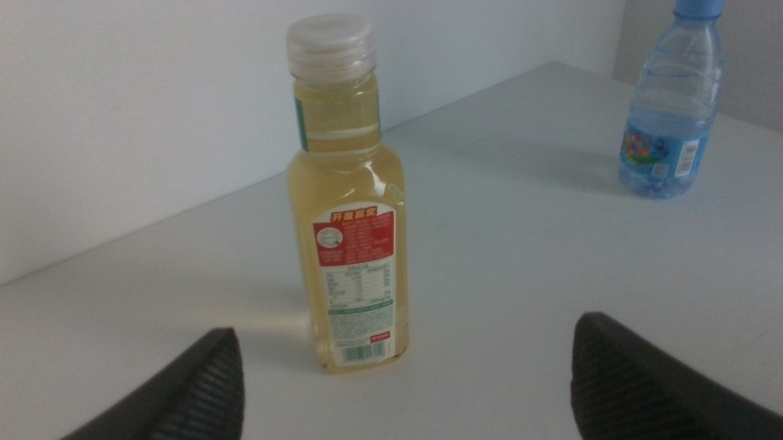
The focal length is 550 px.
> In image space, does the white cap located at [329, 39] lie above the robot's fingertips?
yes
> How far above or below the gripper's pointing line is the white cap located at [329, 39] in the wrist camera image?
up: 6 cm
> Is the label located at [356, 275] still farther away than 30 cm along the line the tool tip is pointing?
no
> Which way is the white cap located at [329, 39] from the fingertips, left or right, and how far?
left: 3 cm
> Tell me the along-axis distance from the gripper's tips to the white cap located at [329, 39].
around 15 cm
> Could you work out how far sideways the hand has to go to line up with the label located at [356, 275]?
left: 2 cm
